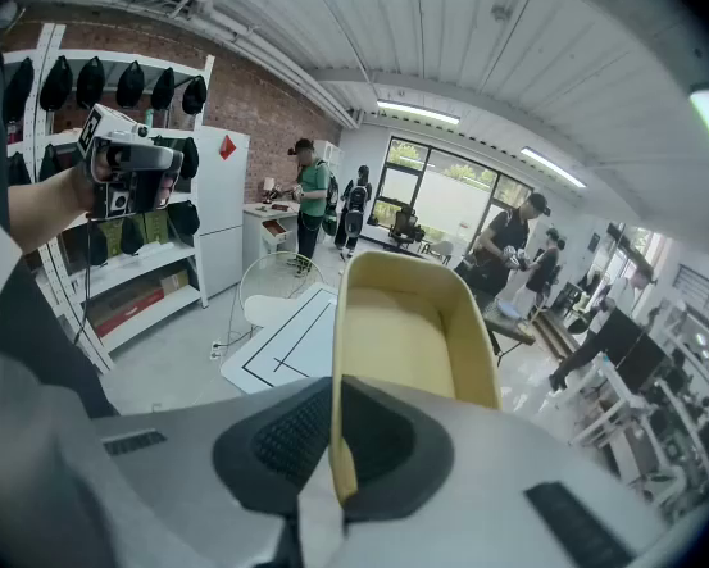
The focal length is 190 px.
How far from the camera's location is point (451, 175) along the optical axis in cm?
378.8

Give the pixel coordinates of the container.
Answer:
(405, 335)

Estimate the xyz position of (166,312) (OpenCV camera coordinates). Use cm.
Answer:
(-146.1, 22.9, 110.6)

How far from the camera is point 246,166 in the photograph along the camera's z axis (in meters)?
1.993

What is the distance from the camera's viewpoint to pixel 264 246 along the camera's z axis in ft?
7.235

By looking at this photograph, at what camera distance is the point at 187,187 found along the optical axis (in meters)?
0.995

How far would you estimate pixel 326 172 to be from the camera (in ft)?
5.956

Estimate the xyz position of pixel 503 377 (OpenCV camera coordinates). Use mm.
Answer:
(1644, 1019, 1745)

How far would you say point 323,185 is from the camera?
181.9 cm

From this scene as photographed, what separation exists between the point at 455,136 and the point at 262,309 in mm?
4550

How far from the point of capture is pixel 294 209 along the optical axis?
2475mm

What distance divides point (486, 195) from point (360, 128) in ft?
10.442

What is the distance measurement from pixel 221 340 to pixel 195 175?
124.1 cm

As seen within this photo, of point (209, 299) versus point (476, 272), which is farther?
point (476, 272)

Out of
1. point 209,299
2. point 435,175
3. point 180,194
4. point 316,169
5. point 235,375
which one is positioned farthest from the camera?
point 435,175

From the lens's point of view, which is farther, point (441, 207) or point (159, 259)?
point (441, 207)

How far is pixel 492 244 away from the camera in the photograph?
1622 mm

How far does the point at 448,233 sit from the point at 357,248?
7.460ft
